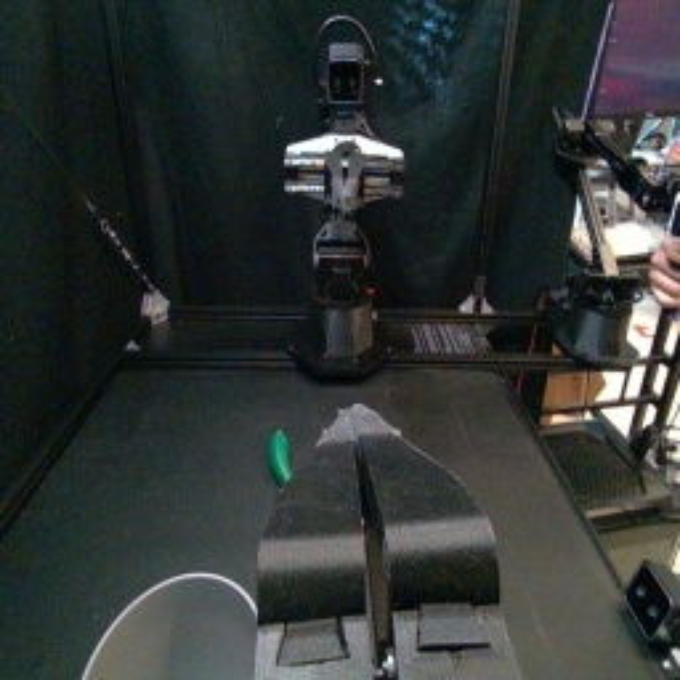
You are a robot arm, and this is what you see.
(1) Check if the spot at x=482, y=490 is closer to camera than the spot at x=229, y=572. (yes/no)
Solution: no
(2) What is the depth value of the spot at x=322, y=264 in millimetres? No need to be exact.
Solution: 672 millimeters
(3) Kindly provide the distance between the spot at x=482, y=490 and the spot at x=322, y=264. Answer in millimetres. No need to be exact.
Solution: 346 millimeters
